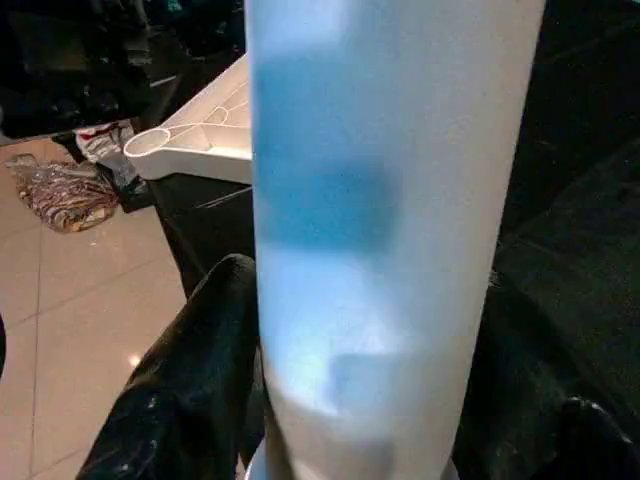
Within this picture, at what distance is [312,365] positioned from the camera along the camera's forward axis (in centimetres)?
6.8

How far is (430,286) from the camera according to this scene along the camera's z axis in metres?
0.06

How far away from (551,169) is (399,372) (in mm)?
415

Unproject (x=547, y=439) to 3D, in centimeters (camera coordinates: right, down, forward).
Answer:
(3.6, 3.1, 6.2)

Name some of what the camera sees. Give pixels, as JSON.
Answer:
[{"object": "round corner socket", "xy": [160, 139]}]

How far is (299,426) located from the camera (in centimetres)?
7.6

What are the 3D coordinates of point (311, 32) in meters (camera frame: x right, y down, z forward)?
(-0.001, -0.027, 0.049)

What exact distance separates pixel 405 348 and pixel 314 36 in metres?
0.05

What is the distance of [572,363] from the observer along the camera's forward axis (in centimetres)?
6.3

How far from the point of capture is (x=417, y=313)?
2.46 inches

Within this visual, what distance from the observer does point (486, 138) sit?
5.5 cm

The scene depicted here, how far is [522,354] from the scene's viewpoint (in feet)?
0.22

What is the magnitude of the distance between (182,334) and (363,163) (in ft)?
0.14

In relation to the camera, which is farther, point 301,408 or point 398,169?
point 301,408

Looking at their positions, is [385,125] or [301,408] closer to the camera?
[385,125]

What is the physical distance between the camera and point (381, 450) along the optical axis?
0.07m
